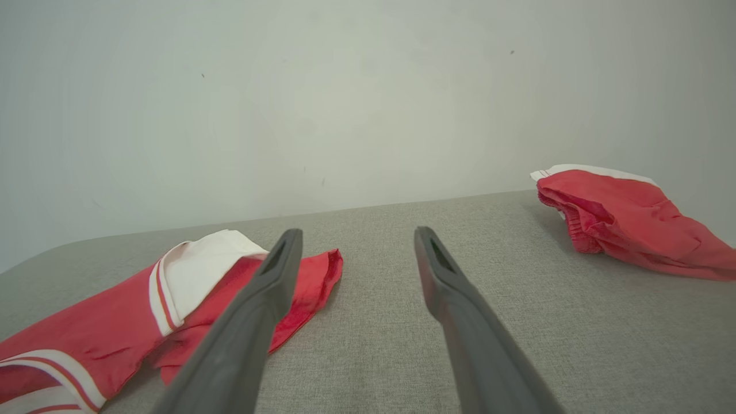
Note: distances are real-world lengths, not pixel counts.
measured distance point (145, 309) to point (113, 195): 620 mm
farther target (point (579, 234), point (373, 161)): point (373, 161)
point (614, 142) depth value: 535 mm
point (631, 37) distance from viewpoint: 460 mm
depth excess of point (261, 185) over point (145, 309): 393 mm
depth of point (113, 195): 657 mm
